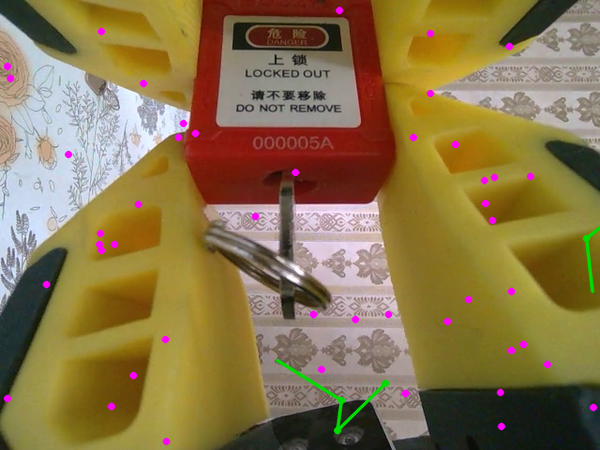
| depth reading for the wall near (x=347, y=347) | 593 mm |
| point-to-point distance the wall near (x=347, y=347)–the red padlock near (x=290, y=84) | 576 mm |
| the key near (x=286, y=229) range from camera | 73 mm |
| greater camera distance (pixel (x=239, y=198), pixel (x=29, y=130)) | pixel (x=29, y=130) |
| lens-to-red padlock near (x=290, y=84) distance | 70 mm |
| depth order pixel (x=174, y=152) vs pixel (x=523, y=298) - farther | pixel (x=174, y=152) |
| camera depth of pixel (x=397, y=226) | 70 mm |
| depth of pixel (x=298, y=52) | 73 mm |
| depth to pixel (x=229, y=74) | 70 mm |
